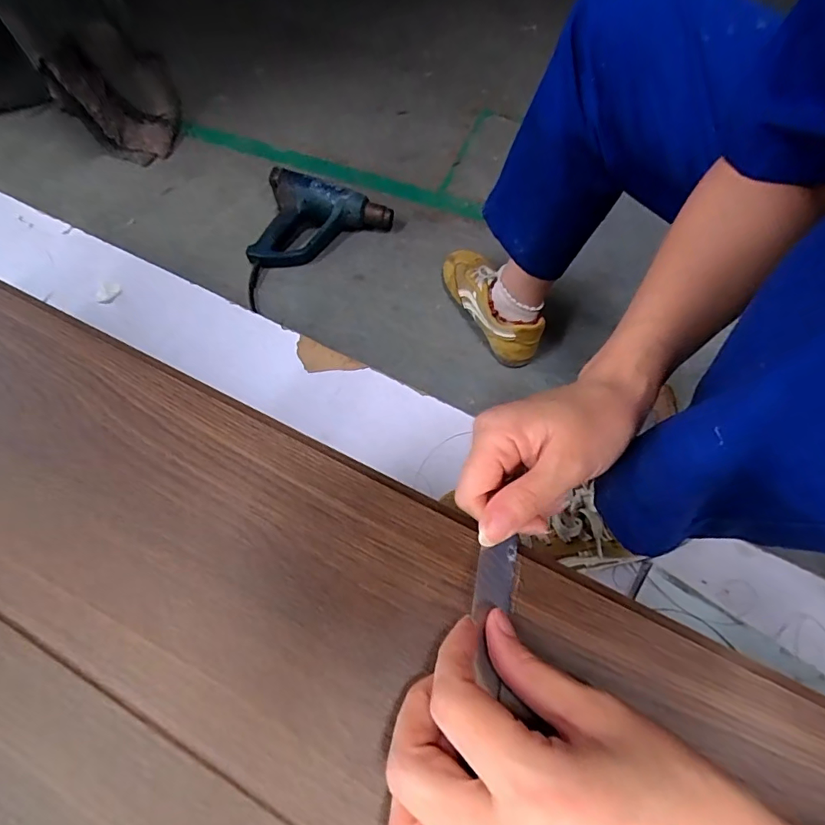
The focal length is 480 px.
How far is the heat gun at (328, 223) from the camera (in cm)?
85.6
